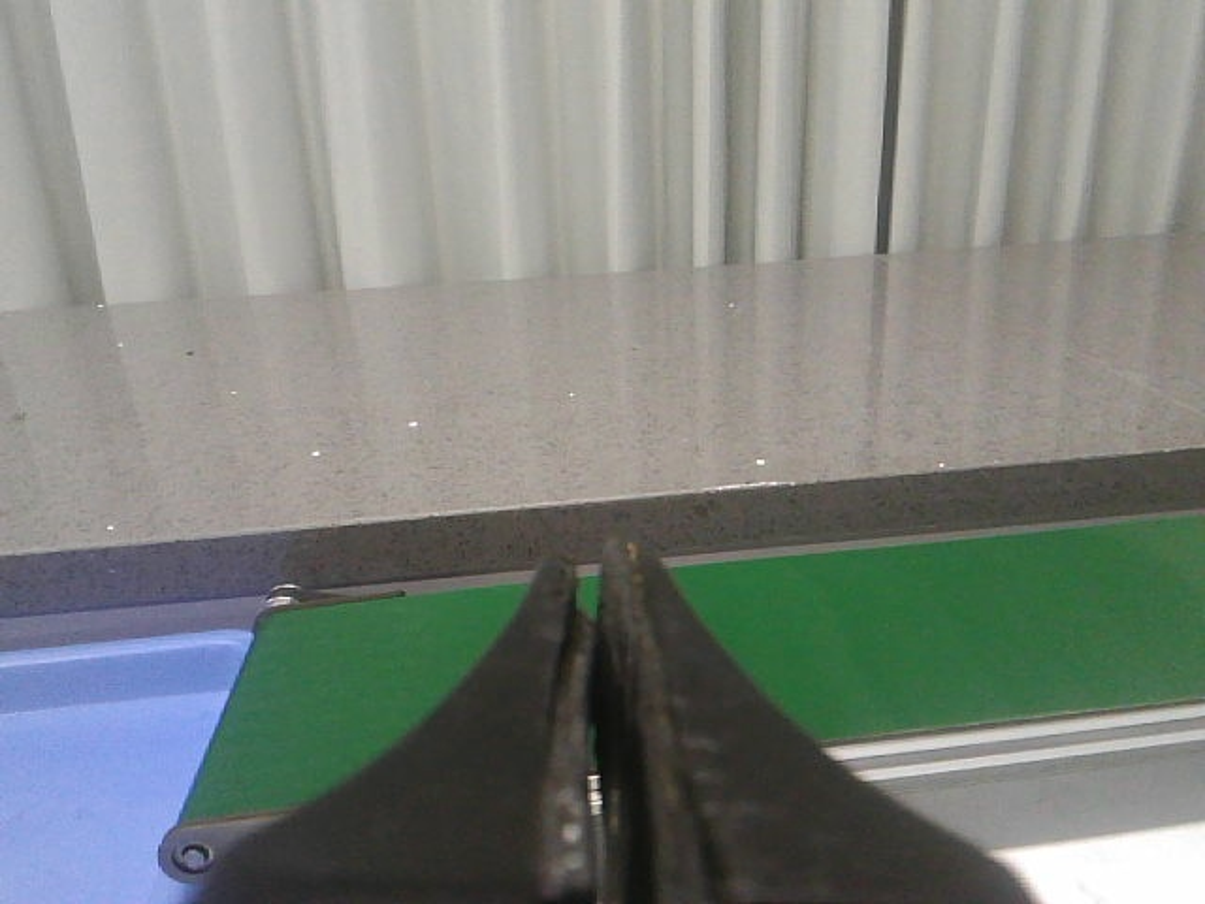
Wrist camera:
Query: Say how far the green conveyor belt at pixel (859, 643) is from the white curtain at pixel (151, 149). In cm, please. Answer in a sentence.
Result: My estimate is 98.1 cm.
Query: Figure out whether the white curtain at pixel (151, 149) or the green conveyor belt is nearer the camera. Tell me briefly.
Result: The green conveyor belt, by the look of it.
